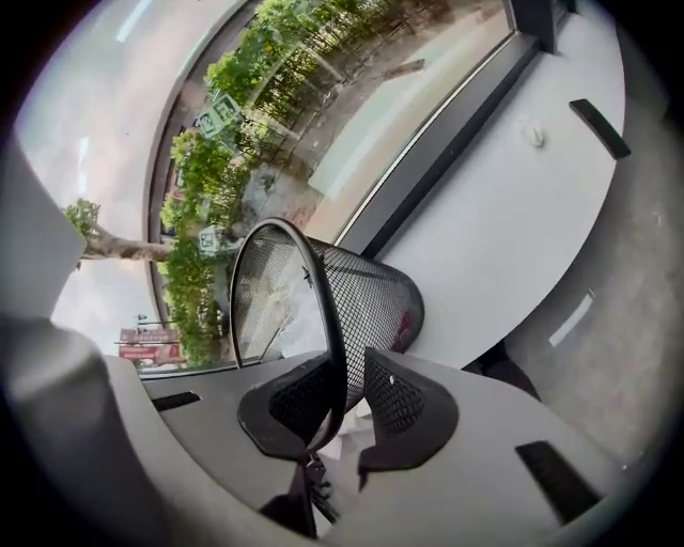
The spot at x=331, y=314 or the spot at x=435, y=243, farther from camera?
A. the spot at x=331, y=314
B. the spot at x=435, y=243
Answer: B. the spot at x=435, y=243
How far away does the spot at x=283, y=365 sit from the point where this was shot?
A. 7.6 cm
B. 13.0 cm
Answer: A. 7.6 cm
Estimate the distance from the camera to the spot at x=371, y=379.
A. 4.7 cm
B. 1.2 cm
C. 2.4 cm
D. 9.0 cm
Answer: D. 9.0 cm
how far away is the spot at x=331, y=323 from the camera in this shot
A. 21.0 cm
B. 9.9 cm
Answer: B. 9.9 cm
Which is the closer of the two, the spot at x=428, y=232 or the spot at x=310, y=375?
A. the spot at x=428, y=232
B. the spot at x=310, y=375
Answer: B. the spot at x=310, y=375
